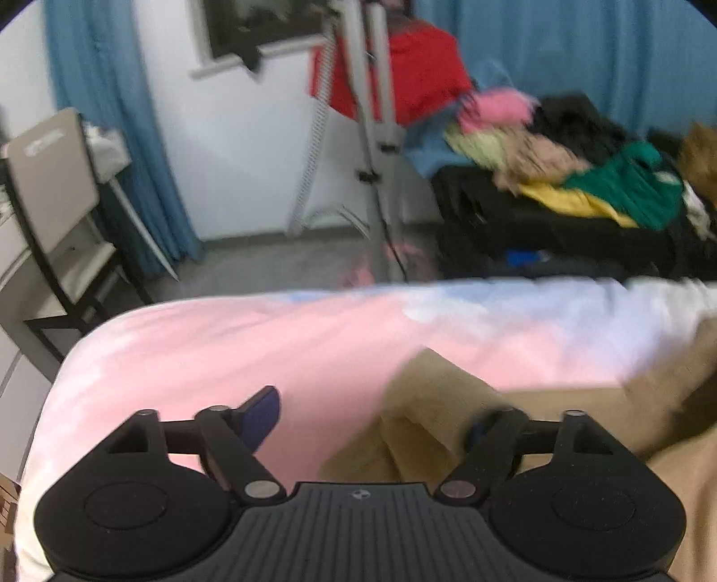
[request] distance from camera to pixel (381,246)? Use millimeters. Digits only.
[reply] 731
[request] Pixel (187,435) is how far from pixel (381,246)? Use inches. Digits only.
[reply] 26.8
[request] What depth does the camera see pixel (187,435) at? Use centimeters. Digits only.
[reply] 8.1
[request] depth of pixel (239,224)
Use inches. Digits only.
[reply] 53.6
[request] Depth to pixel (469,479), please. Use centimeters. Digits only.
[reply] 6.3
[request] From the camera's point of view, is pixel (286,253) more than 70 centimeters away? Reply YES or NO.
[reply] YES
